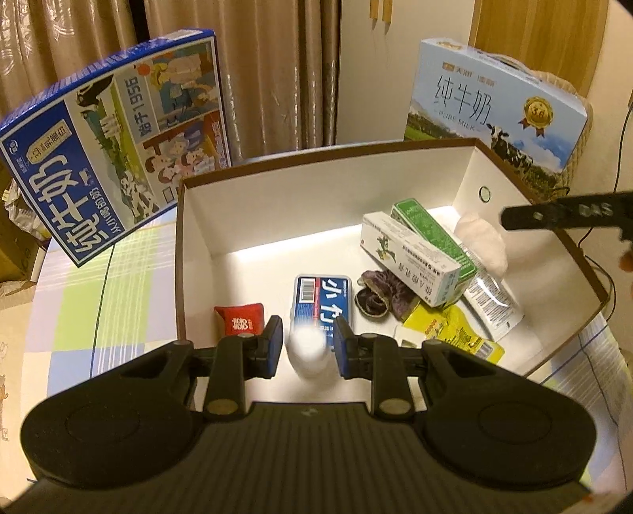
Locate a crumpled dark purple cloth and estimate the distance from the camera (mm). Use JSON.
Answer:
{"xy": [380, 294], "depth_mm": 262}

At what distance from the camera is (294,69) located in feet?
3.514

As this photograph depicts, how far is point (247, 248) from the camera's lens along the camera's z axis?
344 millimetres

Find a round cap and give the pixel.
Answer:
[307, 350]

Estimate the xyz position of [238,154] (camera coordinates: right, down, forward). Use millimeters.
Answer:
(-352, -483, 1382)

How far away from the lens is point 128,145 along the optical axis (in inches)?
11.19

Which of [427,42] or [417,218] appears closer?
[417,218]

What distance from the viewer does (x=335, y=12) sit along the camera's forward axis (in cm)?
89.4

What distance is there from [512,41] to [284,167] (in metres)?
0.545

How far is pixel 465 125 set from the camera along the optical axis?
0.386 meters

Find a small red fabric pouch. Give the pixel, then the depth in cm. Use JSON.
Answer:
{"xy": [239, 319], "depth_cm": 26.4}

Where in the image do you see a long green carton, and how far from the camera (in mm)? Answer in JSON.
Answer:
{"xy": [431, 229], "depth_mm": 287}

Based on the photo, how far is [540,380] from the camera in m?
0.232

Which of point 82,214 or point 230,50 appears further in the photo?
point 230,50

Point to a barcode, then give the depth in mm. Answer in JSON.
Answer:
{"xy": [307, 290], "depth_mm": 275}

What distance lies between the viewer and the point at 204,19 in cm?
85.4

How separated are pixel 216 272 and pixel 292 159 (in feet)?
0.498

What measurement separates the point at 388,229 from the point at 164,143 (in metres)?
0.286

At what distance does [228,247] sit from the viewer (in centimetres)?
33.4

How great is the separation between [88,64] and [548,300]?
158.1cm

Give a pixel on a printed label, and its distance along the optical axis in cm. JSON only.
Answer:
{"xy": [491, 293], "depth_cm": 28.3}

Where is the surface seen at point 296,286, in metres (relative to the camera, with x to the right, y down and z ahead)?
(-0.013, 0.033, 0.279)

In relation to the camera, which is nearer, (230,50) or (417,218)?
(417,218)
